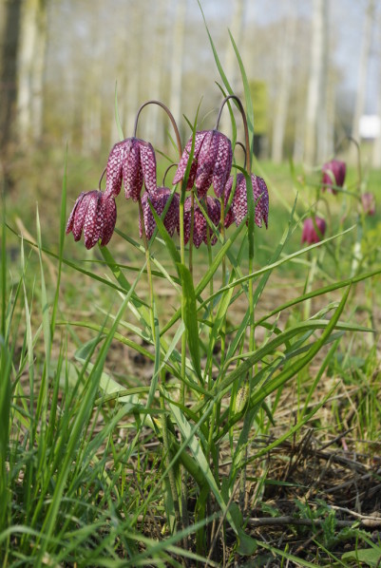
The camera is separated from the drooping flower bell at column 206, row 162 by 563 millimetres.
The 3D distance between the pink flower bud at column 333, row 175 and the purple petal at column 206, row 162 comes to 437 millimetres.
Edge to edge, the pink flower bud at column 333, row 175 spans 22 millimetres.
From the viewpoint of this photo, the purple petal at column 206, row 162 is 563 millimetres away.
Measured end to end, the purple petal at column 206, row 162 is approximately 40 millimetres.
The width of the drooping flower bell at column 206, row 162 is 28 millimetres.
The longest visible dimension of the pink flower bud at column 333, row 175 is 32 millimetres.
